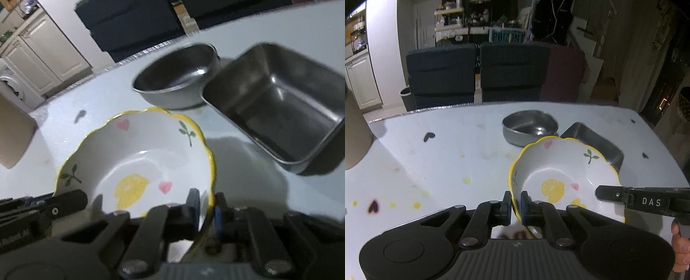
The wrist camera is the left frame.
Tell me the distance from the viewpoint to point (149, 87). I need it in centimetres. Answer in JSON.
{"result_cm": 34.1}

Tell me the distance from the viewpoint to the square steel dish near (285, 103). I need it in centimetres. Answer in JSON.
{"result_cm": 23.3}

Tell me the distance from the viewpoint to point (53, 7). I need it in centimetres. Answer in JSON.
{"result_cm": 160.9}

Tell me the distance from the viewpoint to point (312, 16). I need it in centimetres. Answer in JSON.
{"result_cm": 28.7}

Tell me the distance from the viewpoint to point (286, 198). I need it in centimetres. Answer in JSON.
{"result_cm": 18.1}

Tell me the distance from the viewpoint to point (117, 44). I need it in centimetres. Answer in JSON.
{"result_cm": 88.2}

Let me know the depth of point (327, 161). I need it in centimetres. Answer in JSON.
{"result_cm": 17.8}

